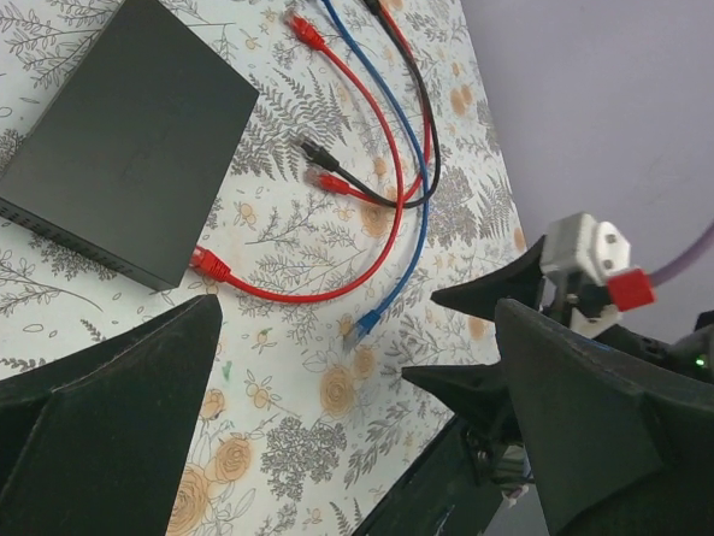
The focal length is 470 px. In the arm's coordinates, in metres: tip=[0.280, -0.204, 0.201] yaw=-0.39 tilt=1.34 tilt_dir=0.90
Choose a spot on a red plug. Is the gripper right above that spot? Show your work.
Red plug: at (210, 265)
Spot straight below the gripper: (107, 351)
Error right in the picture ≈ 0.047 m
Error up in the picture ≈ 0.057 m
Picture right, in the arm's axes = (cos(yaw), sin(yaw)) = (cos(-0.39), sin(-0.39)) = (0.925, -0.380)
Picture up, in the arm's axes = (-sin(yaw), cos(yaw)) = (0.380, 0.925)
Move = error right * picture right + error up * picture up = 0.047 * (0.925, -0.380) + 0.057 * (0.380, 0.925) = (0.065, 0.035) m
Target = tip + move = (0.280, -0.204) + (0.065, 0.035) = (0.345, -0.169) m
Length of the move = sqrt(0.065^2 + 0.035^2) = 0.074 m
Lined up (within 0.02 m)? 0.074 >= 0.02, so no
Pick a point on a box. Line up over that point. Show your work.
Box: at (135, 139)
Spot straight below the gripper: (107, 351)
Error right in the picture ≈ -0.017 m, after correcting for the viewing angle (in raw pixels, the point is right of the landing spot)
Error up in the picture ≈ 0.114 m
Picture right, in the arm's axes = (cos(yaw), sin(yaw)) = (cos(-0.39), sin(-0.39)) = (0.925, -0.380)
Picture up, in the arm's axes = (-sin(yaw), cos(yaw)) = (0.380, 0.925)
Move = error right * picture right + error up * picture up = -0.017 * (0.925, -0.380) + 0.114 * (0.380, 0.925) = (0.028, 0.112) m
Target = tip + move = (0.280, -0.204) + (0.028, 0.112) = (0.308, -0.092) m
Length of the move = sqrt(0.028^2 + 0.112^2) = 0.115 m
Lined up before the move (within 0.02 m)? 0.115 >= 0.02, so no
